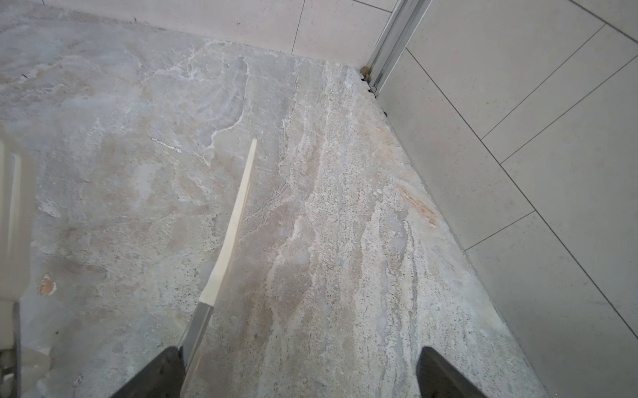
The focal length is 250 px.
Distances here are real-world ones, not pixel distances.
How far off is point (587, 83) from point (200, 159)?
0.342 m

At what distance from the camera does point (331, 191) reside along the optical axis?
25.5 centimetres

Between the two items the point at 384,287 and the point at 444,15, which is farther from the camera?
the point at 444,15

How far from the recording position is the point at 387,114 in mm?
461

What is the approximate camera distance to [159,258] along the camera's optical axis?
158 mm

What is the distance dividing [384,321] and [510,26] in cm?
31.8

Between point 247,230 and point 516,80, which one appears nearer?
point 247,230

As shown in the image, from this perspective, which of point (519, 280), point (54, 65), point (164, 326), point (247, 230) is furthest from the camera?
point (519, 280)

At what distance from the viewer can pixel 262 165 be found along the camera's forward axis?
0.788 ft

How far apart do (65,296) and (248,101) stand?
230 mm

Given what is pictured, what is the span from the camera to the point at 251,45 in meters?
0.362

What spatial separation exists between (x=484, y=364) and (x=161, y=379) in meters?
0.238

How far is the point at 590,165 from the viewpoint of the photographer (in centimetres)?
25.1

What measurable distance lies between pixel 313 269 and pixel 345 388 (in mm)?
77

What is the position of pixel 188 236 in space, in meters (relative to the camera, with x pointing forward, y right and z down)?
(0.174, -0.095, 0.026)

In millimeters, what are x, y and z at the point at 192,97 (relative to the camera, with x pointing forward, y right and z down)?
(257, -133, -98)

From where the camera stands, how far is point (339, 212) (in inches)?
9.56

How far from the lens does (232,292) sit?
0.164 metres

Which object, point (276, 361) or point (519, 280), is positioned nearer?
point (276, 361)

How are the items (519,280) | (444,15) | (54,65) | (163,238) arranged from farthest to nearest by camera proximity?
(444,15) → (519,280) → (54,65) → (163,238)

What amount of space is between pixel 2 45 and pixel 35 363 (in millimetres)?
268

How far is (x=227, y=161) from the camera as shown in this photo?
0.745 feet

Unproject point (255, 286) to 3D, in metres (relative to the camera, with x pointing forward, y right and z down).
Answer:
(0.172, -0.046, 0.058)
